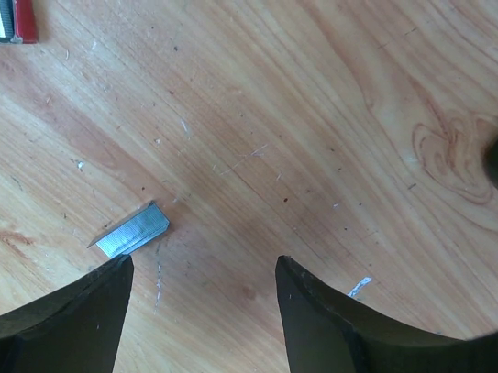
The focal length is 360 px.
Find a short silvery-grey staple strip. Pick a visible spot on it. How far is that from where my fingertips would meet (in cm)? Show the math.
Where the fingertips would meet: pixel (202, 264), depth ≈ 14.9 cm
Short silvery-grey staple strip: pixel (142, 226), depth ≈ 15.4 cm
Forward = object depth - fingertip depth = 15.4 - 14.9 = 0.5 cm
Right of the fingertips ≈ -2.6 cm
Down from the fingertips ≈ -1.6 cm
Distance = √(forward² + right² + down²) = √(0.5² + (-2.6)² + (-1.6)²) = 3.1 cm
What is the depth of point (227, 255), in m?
0.160
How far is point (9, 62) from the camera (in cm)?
12.9
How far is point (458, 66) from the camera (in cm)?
12.2
